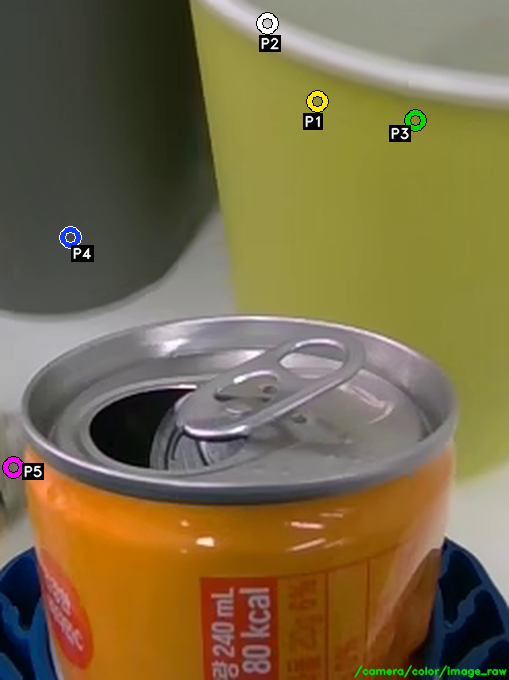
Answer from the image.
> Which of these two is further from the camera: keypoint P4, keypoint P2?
Keypoint P4
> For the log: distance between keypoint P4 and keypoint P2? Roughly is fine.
8 inches
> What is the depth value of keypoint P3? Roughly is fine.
8 inches
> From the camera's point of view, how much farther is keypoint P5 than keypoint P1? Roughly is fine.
5 inches
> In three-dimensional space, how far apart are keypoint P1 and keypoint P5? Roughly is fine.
8 inches
